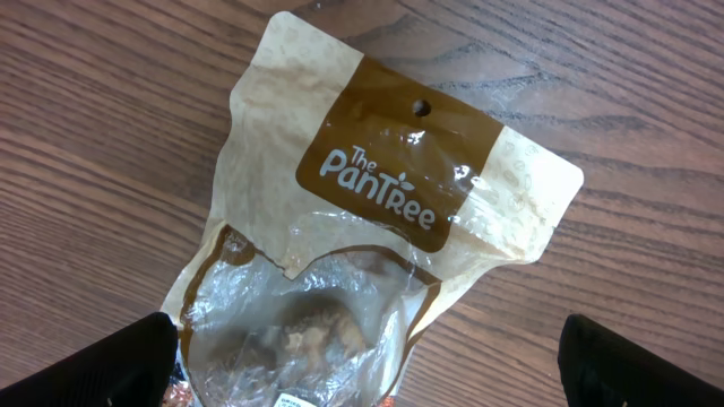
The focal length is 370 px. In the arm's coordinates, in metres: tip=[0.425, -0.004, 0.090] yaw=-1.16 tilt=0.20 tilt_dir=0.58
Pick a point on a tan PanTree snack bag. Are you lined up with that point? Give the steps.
Tan PanTree snack bag: at (386, 196)
Going straight down, the gripper lands at: (366, 242)
Gap right in the picture ≈ 0.008 m
Gap up in the picture ≈ 0.021 m
Picture right, in the arm's axes = (cos(yaw), sin(yaw)) = (cos(-1.16), sin(-1.16)) = (0.399, -0.917)
Picture up, in the arm's axes = (-sin(yaw), cos(yaw)) = (0.917, 0.399)
Move = gap right × picture right + gap up × picture up = 0.008 × (0.399, -0.917) + 0.021 × (0.917, 0.399) = (0.022, 0.001) m
New position = tip + move = (0.425, -0.004) + (0.022, 0.001) = (0.447, -0.003) m
Distance to move = √(0.022² + 0.001²) = 0.022 m
Lined up (within 0.02 m)? 0.022 ≥ 0.02, so no
